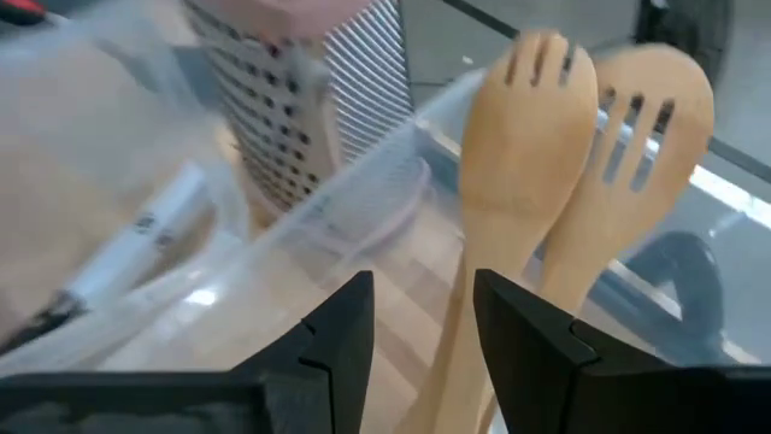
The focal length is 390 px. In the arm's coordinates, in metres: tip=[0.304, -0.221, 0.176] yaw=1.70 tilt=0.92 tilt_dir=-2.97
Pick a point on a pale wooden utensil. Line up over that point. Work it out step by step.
Pale wooden utensil: at (611, 212)
Where the gripper would land: (420, 387)
Gap right in the image ≈ 0.087 m
Gap up in the image ≈ 0.052 m
Image right, in the arm's axes = (cos(yaw), sin(yaw)) = (cos(1.70), sin(1.70)) = (-0.129, 0.992)
Image up, in the arm's axes = (-sin(yaw), cos(yaw)) = (-0.992, -0.129)
Move = gap right · image right + gap up · image up = 0.087 · (-0.129, 0.992) + 0.052 · (-0.992, -0.129) = (-0.063, 0.080) m
Target = tip + move = (0.304, -0.221) + (-0.063, 0.080) = (0.241, -0.141) m
Distance to move = √((-0.063)² + 0.080²) = 0.102 m
Lined up to begin with (within 0.02 m)? 0.102 ≥ 0.02, so no
